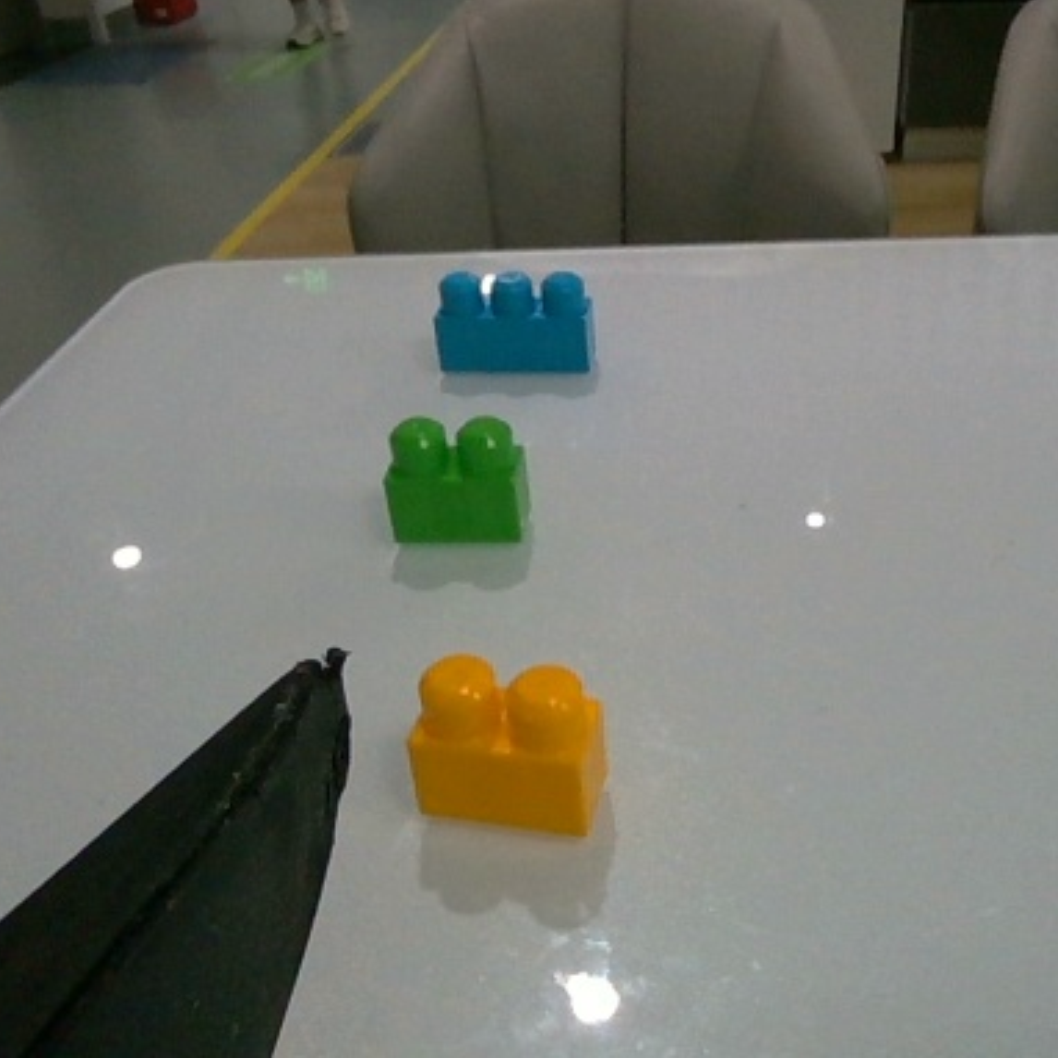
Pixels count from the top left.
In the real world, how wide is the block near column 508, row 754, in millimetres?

68 mm

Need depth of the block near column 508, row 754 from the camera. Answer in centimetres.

38.3 cm

